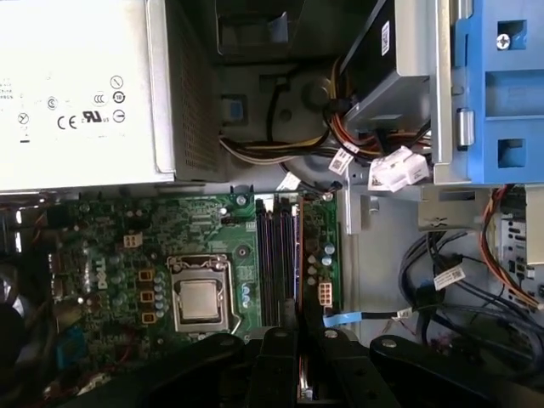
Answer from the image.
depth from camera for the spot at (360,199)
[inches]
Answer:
11.7 in
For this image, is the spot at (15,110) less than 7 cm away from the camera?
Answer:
nope
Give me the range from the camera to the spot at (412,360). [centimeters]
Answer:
9.6 cm
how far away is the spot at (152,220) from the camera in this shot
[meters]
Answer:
0.283 m
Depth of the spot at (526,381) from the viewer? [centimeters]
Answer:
24.0 cm
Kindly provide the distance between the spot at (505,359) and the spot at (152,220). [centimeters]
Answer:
30.5 cm
